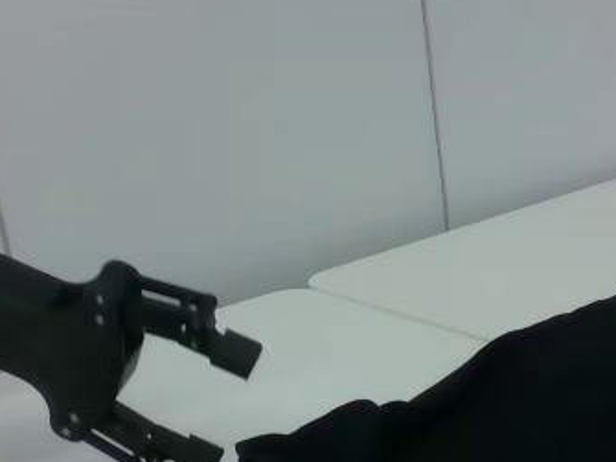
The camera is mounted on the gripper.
What's the z-distance of the pale panelled wall @ (239, 46) from the camera?
roughly 91.3 cm
In terms of depth, which comes first from the camera: the surface at (221, 451) or the surface at (263, 170)?
the surface at (221, 451)
Could you tell me how far apart the surface at (357, 54) and the pale panelled wall @ (239, 46) really are?
roughly 11.0 cm
Out of the surface at (68, 231) and the surface at (534, 83), which one is the farther away?
the surface at (534, 83)
I need the actual distance from the surface at (157, 343) to the surface at (572, 354), not the on-screen one.
roughly 31.1 cm
